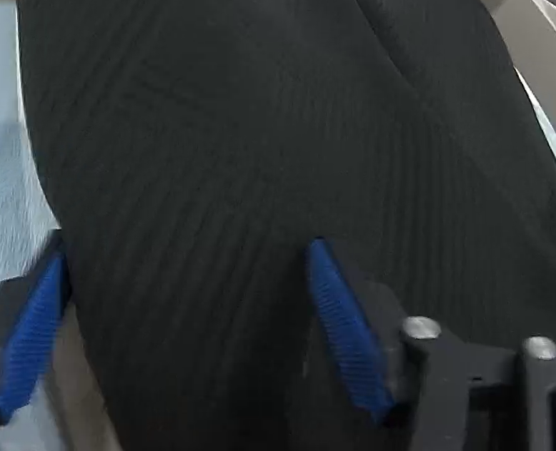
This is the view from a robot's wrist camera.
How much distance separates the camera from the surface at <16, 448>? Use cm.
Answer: Approximately 10.1 cm.
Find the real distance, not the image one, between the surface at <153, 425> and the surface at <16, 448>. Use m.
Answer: I'd say 0.042 m.
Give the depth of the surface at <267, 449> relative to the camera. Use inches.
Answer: Around 4.6 in.
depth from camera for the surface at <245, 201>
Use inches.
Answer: Maybe 5.0 in.
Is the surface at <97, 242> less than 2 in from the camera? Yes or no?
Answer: no
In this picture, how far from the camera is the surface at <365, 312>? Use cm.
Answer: Looks like 9.0 cm.
